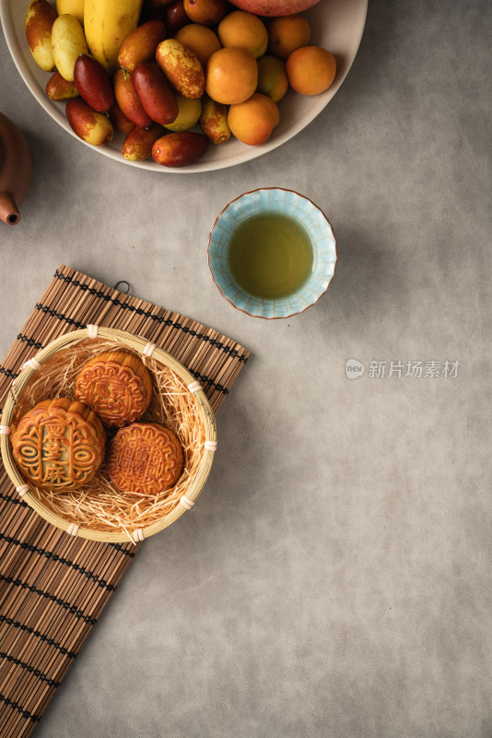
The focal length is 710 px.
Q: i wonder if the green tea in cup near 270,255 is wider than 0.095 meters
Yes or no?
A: no
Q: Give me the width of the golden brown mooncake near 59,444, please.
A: ~0.057 meters
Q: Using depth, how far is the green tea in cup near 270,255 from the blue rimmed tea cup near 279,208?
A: ~0.032 meters
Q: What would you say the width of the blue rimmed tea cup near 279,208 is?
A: ~0.084 meters
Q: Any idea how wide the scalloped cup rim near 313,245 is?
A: ~0.085 meters
